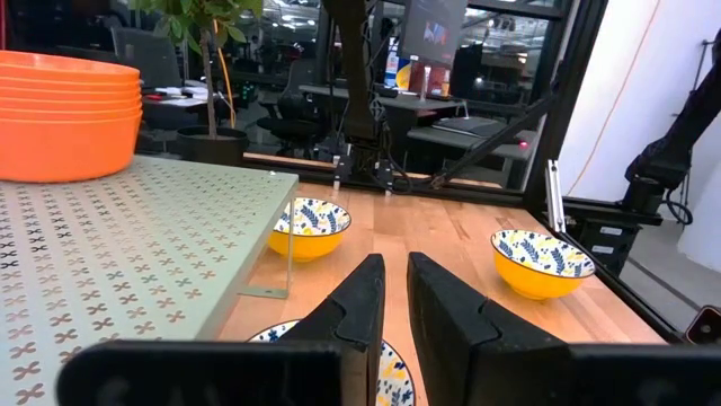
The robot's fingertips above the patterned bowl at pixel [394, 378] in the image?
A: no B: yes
B
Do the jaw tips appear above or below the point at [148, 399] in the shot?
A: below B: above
B
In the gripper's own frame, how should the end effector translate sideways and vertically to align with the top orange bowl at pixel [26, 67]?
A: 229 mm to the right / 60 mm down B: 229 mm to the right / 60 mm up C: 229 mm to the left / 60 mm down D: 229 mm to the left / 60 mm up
D
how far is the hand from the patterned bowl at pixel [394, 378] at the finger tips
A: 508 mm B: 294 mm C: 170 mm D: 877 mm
C
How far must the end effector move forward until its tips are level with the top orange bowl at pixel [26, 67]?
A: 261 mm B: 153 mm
B
